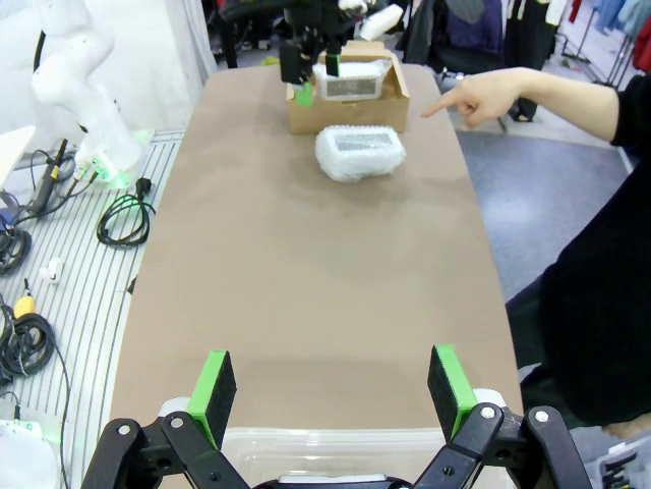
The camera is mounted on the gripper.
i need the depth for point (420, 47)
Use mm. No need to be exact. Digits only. 2025
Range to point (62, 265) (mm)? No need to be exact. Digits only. 745
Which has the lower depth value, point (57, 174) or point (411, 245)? point (411, 245)
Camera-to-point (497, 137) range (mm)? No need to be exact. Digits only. 2134
